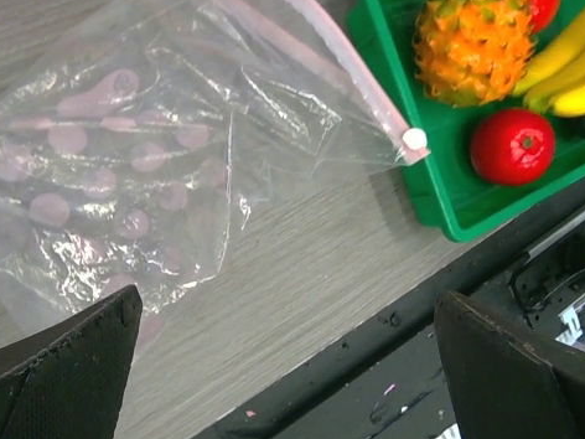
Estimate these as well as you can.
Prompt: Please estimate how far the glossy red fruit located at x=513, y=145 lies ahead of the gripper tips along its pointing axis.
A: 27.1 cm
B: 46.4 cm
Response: A

